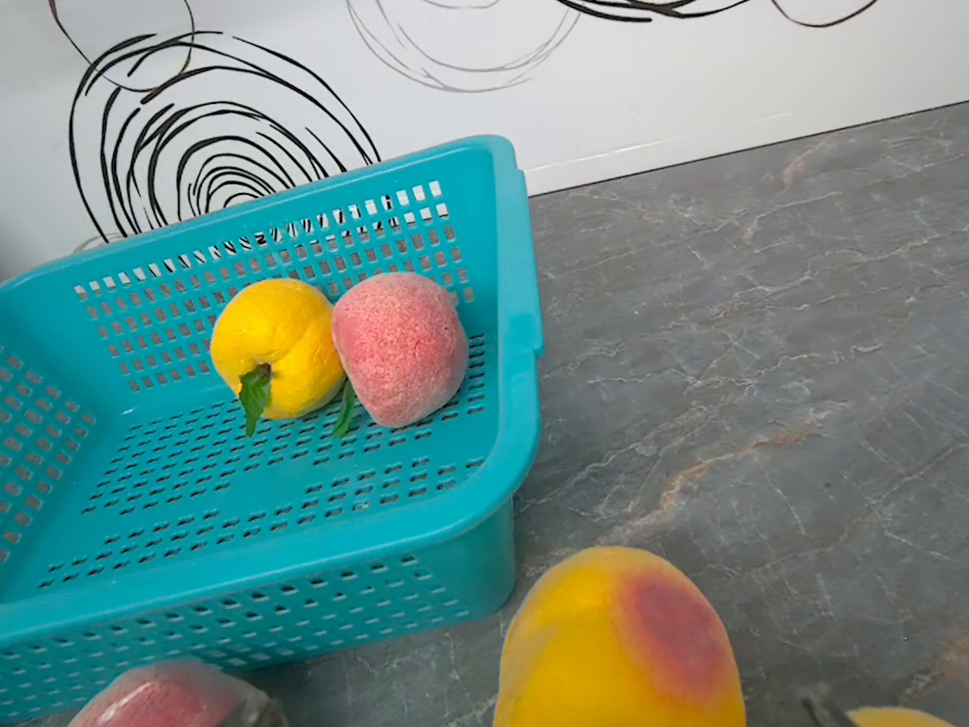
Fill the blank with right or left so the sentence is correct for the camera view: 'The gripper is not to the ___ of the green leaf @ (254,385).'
Left.
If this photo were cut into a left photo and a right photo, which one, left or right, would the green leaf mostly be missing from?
Right.
